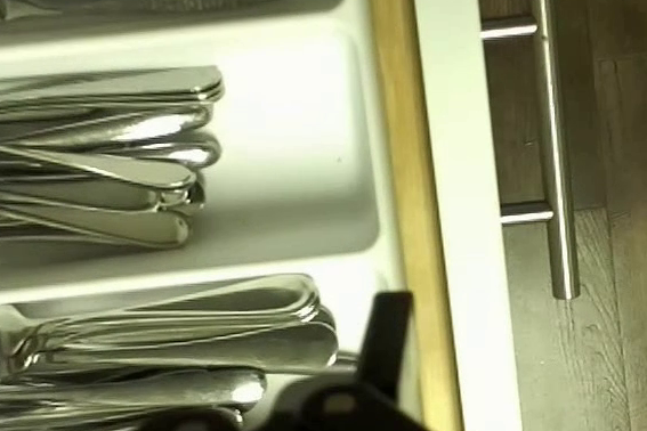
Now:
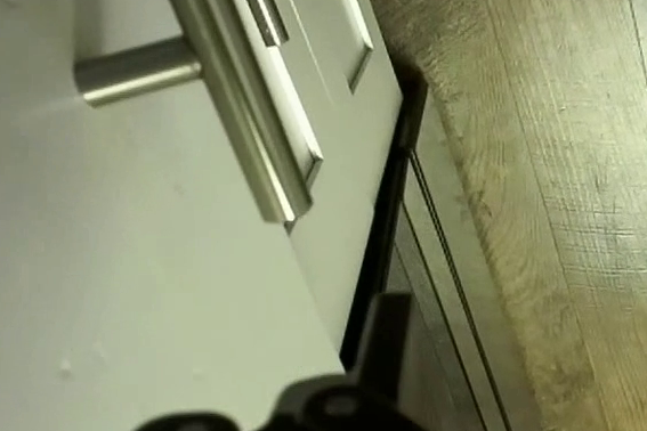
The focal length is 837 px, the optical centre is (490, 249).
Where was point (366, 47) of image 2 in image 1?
hidden
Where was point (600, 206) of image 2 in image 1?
out of view
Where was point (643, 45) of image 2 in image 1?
hidden
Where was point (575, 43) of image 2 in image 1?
hidden
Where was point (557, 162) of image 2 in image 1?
hidden
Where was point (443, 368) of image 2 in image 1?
out of view
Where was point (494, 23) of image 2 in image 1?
hidden
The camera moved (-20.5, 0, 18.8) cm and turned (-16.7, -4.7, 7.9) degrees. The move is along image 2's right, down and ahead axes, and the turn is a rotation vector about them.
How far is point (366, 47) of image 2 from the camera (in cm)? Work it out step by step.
Same point in image 1: hidden, so can't triangulate
Estimated depth ≈ 73.8 cm
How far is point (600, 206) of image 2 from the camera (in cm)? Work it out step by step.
Same point in image 1: out of view, so can't triangulate
Estimated depth ≈ 100.2 cm
